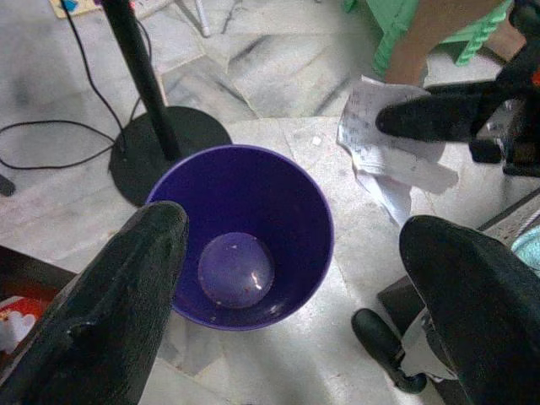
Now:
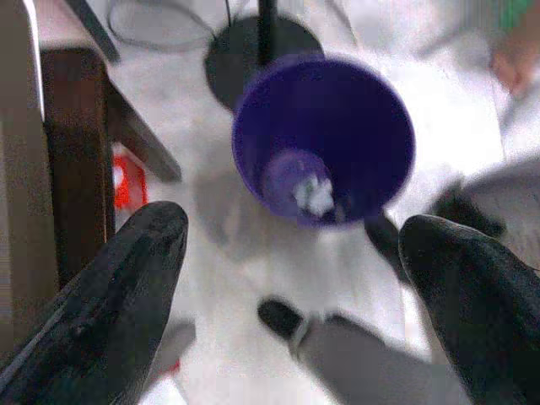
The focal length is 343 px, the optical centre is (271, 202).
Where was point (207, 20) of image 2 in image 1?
[103, 129]
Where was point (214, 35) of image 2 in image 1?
[114, 142]
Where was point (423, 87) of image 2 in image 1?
[328, 139]
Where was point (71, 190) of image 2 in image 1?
out of view
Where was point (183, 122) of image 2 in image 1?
[99, 236]
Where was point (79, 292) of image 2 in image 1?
on the gripper
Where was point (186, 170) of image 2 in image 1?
hidden
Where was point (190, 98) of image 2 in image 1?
[102, 209]
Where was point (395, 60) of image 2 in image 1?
[295, 122]
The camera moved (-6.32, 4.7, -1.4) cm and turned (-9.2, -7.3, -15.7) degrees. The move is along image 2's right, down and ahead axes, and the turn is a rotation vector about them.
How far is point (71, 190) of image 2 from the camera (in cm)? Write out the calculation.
In image 1: out of view, so can't triangulate
Estimated depth: about 34.3 cm
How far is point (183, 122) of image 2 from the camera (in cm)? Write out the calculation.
In image 1: (99, 236)
Lens distortion: small
Corrected for the turn = (99, 236) rotated by (9.2, 7.3, 15.7) degrees = (154, 141)
Shift in x = 154 - 183 = -29 px
Pixels from centre = 154 - 271 = -117 px
Depth = (focal length * move right - pixels from centre * move ahead) / shift = (343 * (-6.32) - (-117) * (-1.4)) / (-29) = (-2167.76 - 163.8) / (-29) = -2331.56 / (-29) = 80.4 cm
